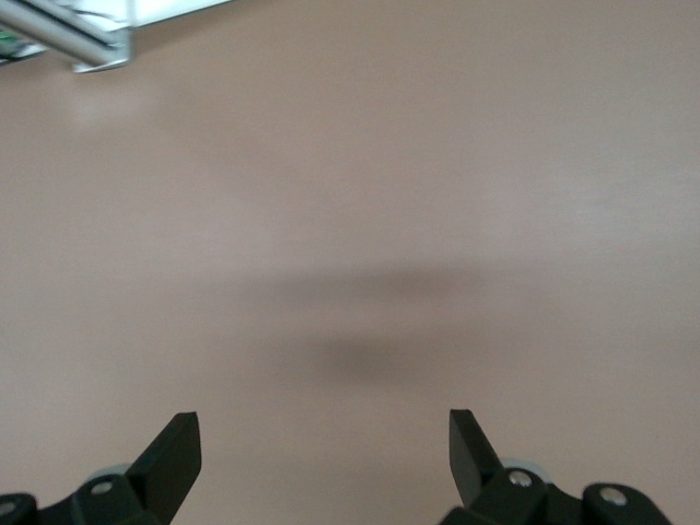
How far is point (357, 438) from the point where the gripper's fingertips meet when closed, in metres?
0.29

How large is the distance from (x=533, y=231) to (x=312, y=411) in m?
0.28

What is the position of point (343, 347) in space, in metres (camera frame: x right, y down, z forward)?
(-0.009, 0.084, 0.429)

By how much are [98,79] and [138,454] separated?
46.3 centimetres

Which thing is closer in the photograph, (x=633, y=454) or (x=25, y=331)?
(x=633, y=454)

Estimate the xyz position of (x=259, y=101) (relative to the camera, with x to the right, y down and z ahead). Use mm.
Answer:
(-99, -174, 451)

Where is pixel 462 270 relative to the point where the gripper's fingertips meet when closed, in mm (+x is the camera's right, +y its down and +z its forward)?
(111, -54, 224)

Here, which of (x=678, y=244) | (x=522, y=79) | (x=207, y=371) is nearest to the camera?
(x=678, y=244)

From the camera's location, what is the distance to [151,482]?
0.378ft

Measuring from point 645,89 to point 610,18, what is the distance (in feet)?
0.21

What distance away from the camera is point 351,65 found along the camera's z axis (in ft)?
1.36

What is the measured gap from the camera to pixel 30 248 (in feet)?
1.82

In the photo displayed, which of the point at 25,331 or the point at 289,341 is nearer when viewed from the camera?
the point at 289,341

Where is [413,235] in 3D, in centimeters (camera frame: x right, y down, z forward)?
(5.8, -2.7, 40.1)

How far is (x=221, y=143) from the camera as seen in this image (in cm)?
46.7

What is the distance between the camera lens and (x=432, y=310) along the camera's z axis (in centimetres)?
39.8

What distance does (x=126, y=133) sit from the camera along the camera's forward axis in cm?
50.5

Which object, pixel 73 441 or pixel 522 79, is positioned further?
pixel 73 441

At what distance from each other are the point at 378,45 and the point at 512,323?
290 mm

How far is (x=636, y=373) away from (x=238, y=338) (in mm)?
380

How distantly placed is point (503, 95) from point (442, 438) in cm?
31.8

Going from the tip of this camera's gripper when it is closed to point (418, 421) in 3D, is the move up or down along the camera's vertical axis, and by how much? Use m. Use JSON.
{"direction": "down", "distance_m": 0.092}

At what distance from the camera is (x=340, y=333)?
42.9cm

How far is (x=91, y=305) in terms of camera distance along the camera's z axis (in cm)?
52.9

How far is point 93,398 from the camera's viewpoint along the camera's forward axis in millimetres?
531

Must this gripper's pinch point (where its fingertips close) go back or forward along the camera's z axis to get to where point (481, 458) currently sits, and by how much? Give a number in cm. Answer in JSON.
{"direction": "back", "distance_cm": 4.8}

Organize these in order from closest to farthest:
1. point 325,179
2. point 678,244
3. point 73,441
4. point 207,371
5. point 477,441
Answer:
point 477,441, point 678,244, point 325,179, point 207,371, point 73,441
